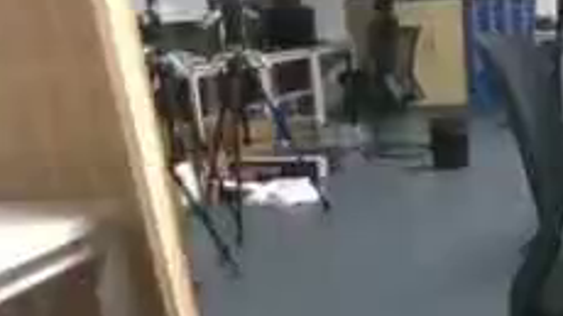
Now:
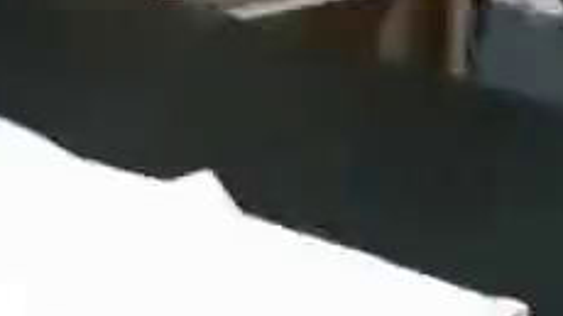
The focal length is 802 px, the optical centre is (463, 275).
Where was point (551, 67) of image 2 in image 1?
[313, 250]
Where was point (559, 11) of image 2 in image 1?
[312, 196]
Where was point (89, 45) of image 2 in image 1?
out of view
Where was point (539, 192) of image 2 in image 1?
out of view
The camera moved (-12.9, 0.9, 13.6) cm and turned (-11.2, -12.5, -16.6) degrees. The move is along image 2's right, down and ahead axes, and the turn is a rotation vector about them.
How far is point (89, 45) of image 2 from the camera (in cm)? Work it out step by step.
In image 1: out of view, so can't triangulate
Estimated depth ≈ 55.6 cm
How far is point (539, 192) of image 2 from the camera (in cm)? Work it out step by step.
In image 1: out of view, so can't triangulate
Estimated depth ≈ 42.2 cm
